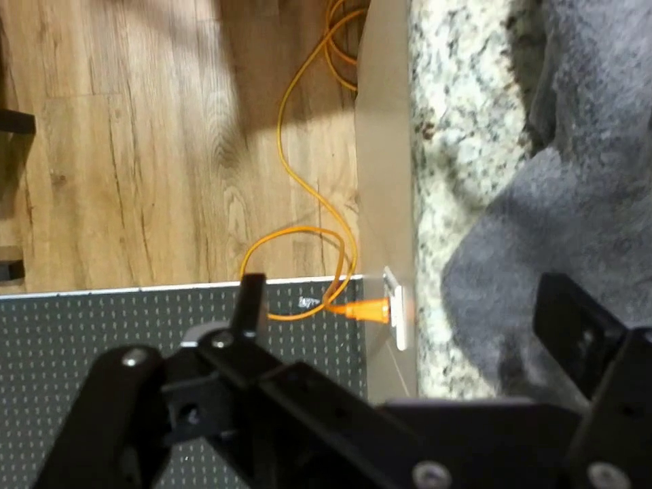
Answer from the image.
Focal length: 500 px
Q: closer one? the granite counter at [459, 115] / the orange plug at [366, 310]
A: the granite counter
Q: Give me the range from the camera to the grey towel at [580, 231]. [metres]
A: 0.188 meters
Q: Range to the surface at [524, 330], in metres?
A: 0.234 meters
Q: farther from camera: the surface at [243, 322] or the surface at [417, 23]?
A: the surface at [417, 23]
Q: Could you check which is nearer to the camera, the surface at [351, 231] or the surface at [627, 136]?
A: the surface at [627, 136]
